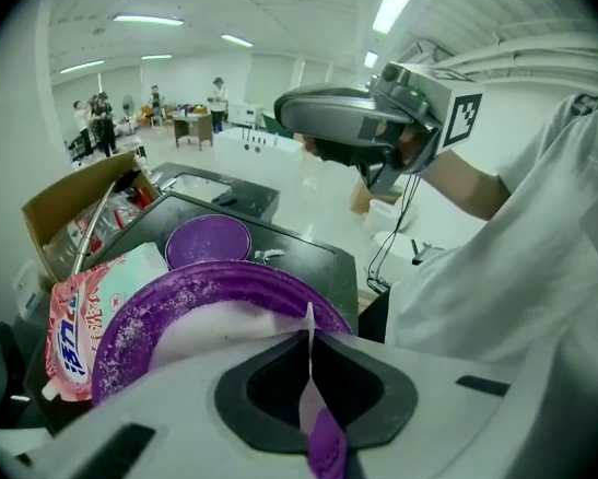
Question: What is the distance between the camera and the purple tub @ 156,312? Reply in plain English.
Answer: 9.6 centimetres from the camera.

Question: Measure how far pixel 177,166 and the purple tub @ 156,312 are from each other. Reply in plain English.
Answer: roughly 140.5 centimetres

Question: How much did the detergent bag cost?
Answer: Can't tell from the photo.

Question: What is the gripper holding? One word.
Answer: Scoop

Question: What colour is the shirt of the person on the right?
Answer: The shirt is white.

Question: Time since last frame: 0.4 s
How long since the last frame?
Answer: 0.4 s

